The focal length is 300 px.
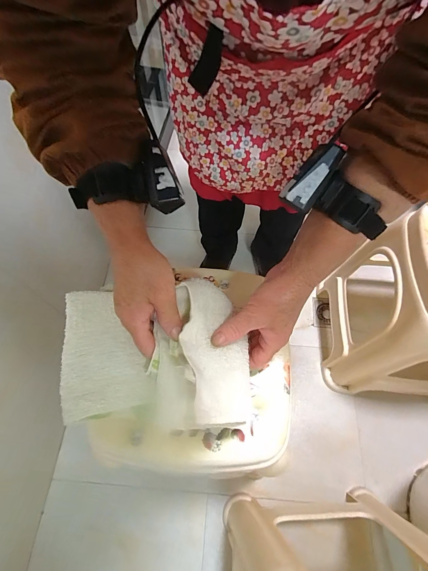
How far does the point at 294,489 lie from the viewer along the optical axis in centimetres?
76.4

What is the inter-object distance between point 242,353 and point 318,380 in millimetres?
606

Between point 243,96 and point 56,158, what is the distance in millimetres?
344

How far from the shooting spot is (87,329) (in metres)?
0.359

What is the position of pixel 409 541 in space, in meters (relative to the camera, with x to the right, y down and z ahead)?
(0.310, 0.406, 0.473)

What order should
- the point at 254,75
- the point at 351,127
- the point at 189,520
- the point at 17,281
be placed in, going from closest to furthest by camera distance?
the point at 351,127, the point at 254,75, the point at 17,281, the point at 189,520

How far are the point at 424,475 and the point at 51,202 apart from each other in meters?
1.067

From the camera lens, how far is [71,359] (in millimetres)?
349

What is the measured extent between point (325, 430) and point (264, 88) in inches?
32.19

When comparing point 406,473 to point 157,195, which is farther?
point 406,473

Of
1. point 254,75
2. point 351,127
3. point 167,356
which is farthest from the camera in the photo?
point 254,75

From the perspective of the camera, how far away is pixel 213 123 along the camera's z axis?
0.527 m

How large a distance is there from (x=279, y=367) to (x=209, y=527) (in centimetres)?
55.4

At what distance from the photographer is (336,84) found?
45.6 centimetres

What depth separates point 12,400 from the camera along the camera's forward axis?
601 mm

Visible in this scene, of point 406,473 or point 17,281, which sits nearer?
point 17,281

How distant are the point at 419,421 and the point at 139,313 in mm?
886

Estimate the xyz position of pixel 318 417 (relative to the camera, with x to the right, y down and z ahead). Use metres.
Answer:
(0.291, 0.369, 0.831)

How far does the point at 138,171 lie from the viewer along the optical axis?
0.301 meters

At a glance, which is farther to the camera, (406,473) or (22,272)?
(406,473)

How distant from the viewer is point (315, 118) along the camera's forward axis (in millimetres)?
506

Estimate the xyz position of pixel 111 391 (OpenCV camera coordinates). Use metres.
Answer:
(-0.117, 0.121, 0.340)

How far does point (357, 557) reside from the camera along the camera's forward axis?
0.670 m
